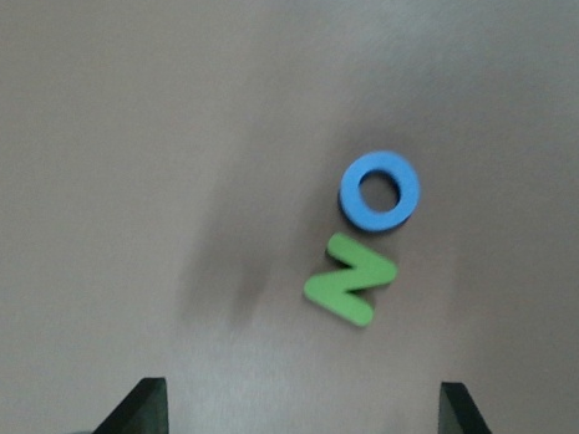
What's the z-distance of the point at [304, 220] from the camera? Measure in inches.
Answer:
8.2 inches.
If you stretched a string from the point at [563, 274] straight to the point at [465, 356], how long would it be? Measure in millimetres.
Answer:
56 millimetres.
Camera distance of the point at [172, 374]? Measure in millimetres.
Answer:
216 millimetres.
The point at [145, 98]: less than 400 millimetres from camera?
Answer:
Yes.
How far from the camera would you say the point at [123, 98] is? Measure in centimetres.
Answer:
21.7 centimetres.
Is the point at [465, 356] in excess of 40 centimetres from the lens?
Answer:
No.
